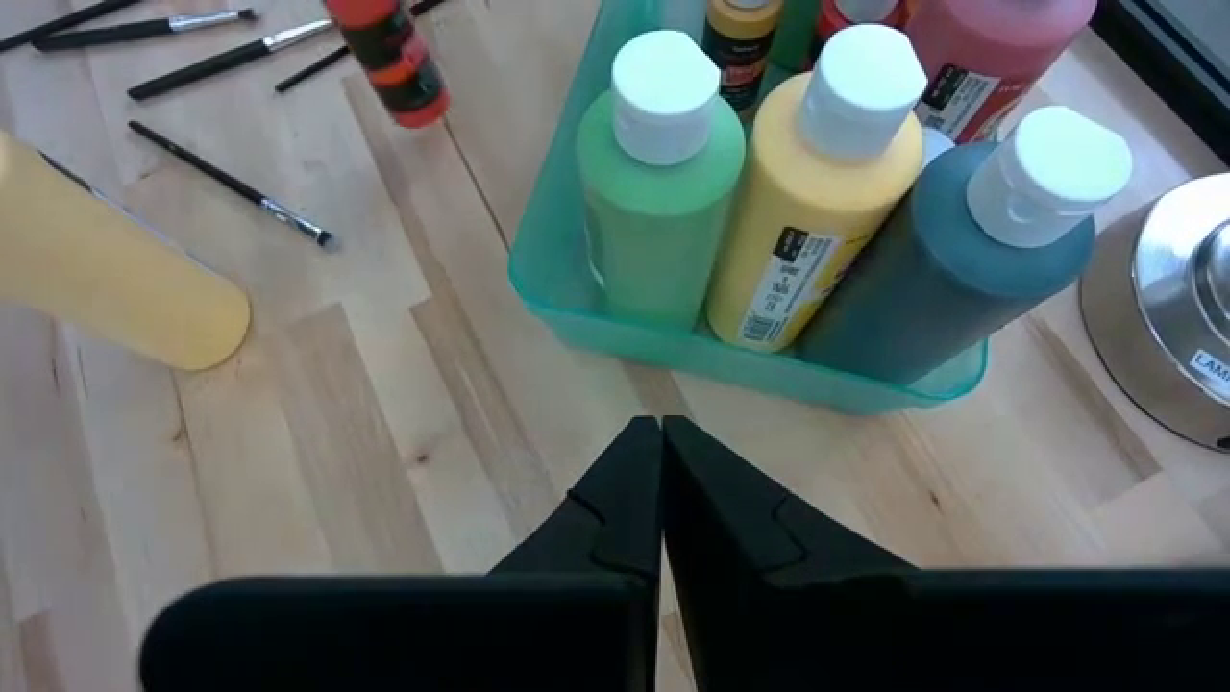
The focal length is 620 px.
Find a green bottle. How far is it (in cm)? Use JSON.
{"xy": [660, 137], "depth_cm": 15.7}
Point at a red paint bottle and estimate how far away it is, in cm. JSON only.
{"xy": [387, 45], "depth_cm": 27.9}
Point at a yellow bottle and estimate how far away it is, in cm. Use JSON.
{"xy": [835, 162], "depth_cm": 17.0}
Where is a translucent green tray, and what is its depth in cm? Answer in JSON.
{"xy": [548, 268], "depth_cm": 29.4}
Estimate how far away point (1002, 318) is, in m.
0.176
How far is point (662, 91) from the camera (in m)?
0.151
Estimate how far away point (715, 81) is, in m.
0.152
